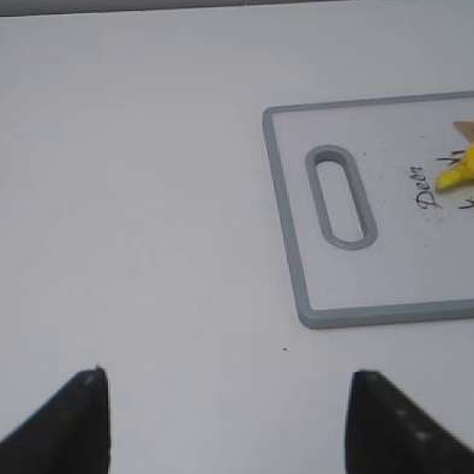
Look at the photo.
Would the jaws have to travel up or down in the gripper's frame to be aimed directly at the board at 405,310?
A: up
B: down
B
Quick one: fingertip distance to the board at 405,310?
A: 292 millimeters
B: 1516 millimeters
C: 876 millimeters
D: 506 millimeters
A
